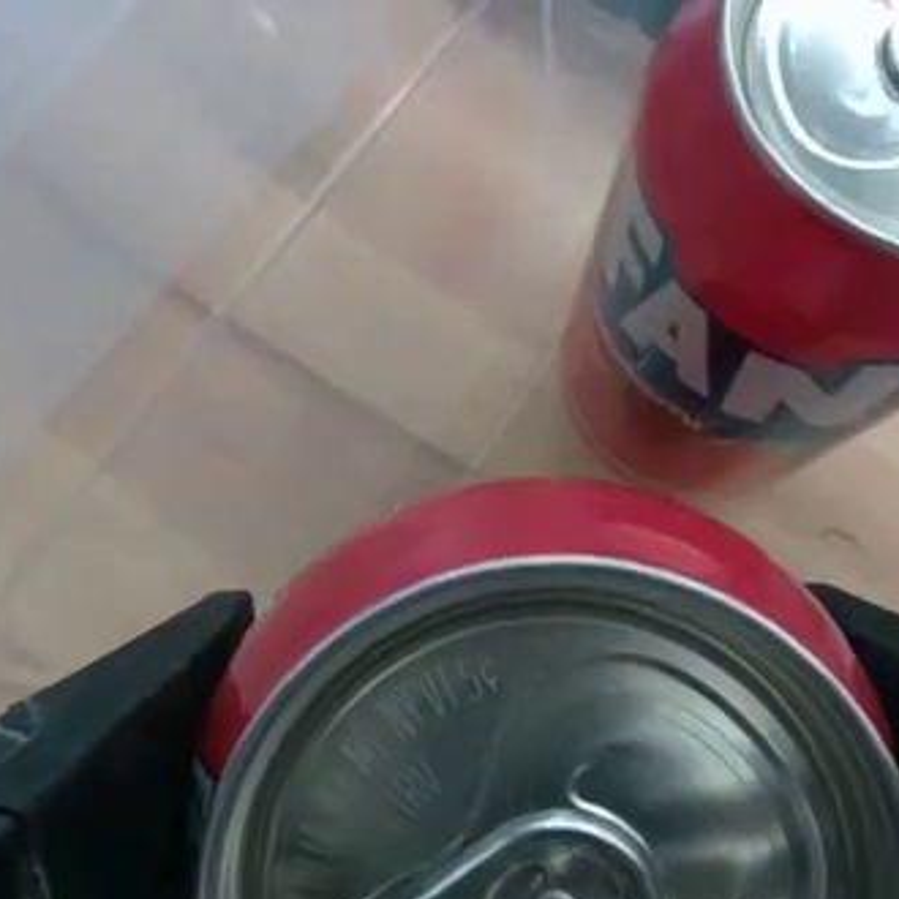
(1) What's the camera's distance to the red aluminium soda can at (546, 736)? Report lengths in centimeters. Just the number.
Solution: 7.6
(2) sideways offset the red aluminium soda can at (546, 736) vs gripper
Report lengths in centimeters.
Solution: 0.3 left
